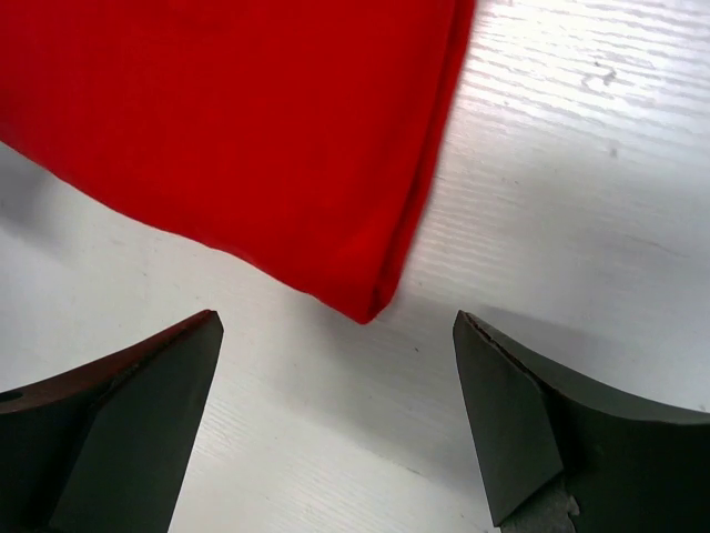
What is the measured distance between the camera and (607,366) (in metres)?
0.157

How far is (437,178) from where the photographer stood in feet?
0.535

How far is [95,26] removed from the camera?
0.201 meters

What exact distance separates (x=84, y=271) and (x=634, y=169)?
11.26 inches

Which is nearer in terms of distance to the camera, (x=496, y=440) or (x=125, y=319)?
(x=496, y=440)

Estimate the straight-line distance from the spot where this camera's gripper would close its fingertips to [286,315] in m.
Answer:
0.067

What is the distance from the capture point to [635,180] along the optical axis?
0.138 m

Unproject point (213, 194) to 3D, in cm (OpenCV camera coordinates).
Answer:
(-6.6, -3.6, 20.2)

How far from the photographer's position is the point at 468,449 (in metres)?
0.190

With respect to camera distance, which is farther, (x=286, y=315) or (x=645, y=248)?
(x=286, y=315)

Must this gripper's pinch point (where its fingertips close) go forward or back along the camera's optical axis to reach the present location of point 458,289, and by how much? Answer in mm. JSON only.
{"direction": "forward", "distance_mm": 22}

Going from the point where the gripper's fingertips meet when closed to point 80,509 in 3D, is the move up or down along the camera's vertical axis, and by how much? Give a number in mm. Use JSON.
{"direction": "down", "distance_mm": 25}

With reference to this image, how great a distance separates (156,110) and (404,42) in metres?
0.122

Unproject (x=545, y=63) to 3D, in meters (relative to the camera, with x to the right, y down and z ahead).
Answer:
(0.062, -0.068, 0.139)

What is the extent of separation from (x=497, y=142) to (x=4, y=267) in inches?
13.00

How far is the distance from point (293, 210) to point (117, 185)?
10.6 centimetres

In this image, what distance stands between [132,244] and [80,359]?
110 millimetres

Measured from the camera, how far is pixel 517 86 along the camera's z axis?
144mm

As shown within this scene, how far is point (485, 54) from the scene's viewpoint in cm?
14.5

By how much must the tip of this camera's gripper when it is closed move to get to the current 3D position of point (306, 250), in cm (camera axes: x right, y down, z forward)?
(-1.5, -2.6, 4.0)

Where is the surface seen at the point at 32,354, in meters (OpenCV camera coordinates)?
(-0.236, 0.060, 0.315)

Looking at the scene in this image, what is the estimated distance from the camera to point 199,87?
0.190m

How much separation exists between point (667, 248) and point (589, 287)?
26 mm

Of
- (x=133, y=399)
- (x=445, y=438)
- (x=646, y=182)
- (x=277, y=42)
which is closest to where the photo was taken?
(x=133, y=399)

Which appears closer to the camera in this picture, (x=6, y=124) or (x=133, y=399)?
(x=133, y=399)

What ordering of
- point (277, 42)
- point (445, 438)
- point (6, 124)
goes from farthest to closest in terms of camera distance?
point (6, 124) → point (445, 438) → point (277, 42)

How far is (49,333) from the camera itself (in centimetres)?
29.8
